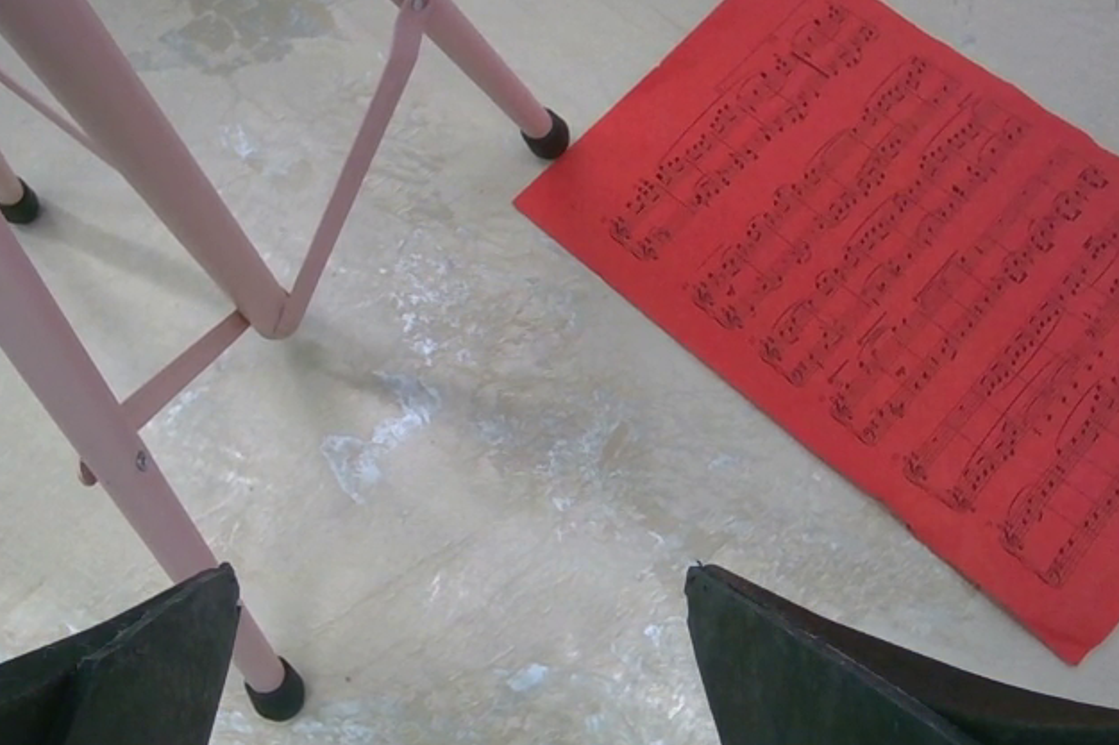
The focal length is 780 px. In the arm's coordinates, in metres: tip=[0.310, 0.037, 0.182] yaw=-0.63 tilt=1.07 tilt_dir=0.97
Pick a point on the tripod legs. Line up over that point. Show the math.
Tripod legs: at (9, 268)
Where the gripper would land: (490, 627)
Gap right in the picture ≈ -0.080 m
Gap up in the picture ≈ 0.055 m
Picture right, in the arm's axes = (cos(yaw), sin(yaw)) = (cos(-0.63), sin(-0.63)) = (0.808, -0.589)
Picture up, in the arm's axes = (-sin(yaw), cos(yaw)) = (0.589, 0.808)
Move = gap right × picture right + gap up × picture up = -0.080 × (0.808, -0.589) + 0.055 × (0.589, 0.808) = (-0.032, 0.092) m
Target = tip + move = (0.310, 0.037) + (-0.032, 0.092) = (0.278, 0.129) m
Distance to move = √((-0.032)² + 0.092²) = 0.097 m
Lined up before moving (within 0.02 m)? 0.097 ≥ 0.02, so no
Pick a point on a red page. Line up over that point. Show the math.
Red page: at (937, 299)
Where the gripper would land: (490, 627)
Gap right in the picture ≈ 0.199 m
Gap up in the picture ≈ 0.135 m
Picture right, in the arm's axes = (cos(yaw), sin(yaw)) = (cos(-0.63), sin(-0.63)) = (0.808, -0.589)
Picture up, in the arm's axes = (-sin(yaw), cos(yaw)) = (0.589, 0.808)
Move = gap right × picture right + gap up × picture up = 0.199 × (0.808, -0.589) + 0.135 × (0.589, 0.808) = (0.240, -0.008) m
Target = tip + move = (0.310, 0.037) + (0.240, -0.008) = (0.550, 0.029) m
Distance to move = √(0.240² + (-0.008)²) = 0.240 m
Lined up before moving (within 0.02 m)? 0.240 ≥ 0.02, so no
